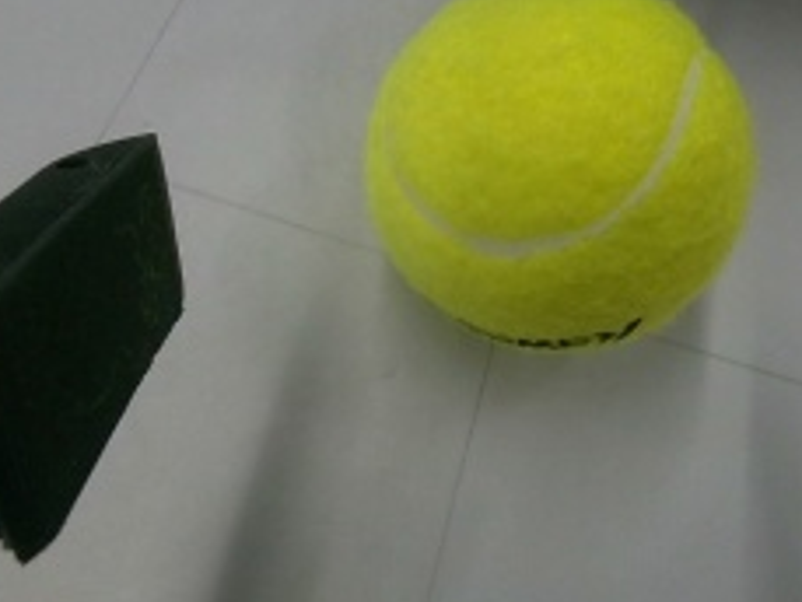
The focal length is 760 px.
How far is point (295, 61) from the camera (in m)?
0.18
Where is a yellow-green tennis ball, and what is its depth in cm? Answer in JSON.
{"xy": [562, 141], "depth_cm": 10.7}
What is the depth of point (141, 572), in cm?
12.9
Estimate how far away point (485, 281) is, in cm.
11.6
